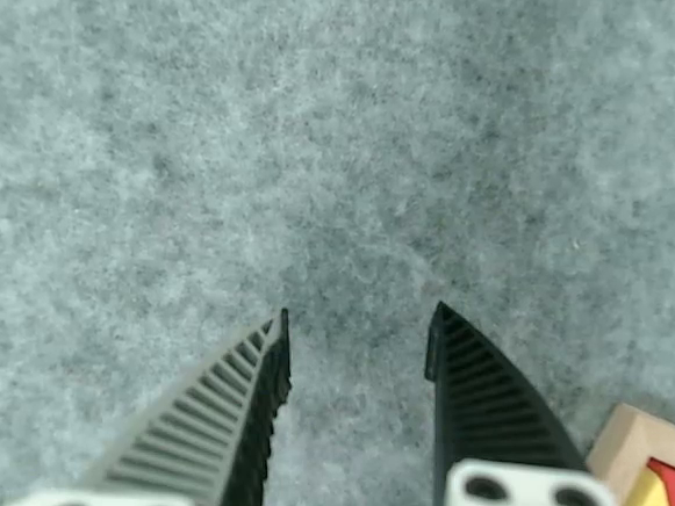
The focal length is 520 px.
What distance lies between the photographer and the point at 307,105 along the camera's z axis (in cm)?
13.0

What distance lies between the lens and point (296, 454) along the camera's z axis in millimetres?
141

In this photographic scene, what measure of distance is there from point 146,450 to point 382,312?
0.072 m

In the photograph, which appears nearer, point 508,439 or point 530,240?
point 508,439

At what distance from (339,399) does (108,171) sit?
0.082 meters

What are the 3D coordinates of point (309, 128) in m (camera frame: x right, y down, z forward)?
(-0.007, -0.031, 0.131)

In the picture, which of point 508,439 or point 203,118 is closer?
point 508,439

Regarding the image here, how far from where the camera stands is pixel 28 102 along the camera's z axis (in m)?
0.121

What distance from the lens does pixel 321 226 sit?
13.4cm

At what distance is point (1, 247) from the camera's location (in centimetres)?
12.4

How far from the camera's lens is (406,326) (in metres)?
0.140

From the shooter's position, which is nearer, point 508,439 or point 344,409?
point 508,439

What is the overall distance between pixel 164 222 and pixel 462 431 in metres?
0.084

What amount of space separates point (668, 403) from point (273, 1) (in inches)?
6.11

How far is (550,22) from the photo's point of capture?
0.134 meters

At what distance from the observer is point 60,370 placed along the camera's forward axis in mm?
130

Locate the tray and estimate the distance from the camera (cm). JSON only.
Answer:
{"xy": [634, 438], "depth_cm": 14.5}

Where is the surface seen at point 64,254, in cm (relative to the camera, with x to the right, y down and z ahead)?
(-6.5, 0.0, 12.6)
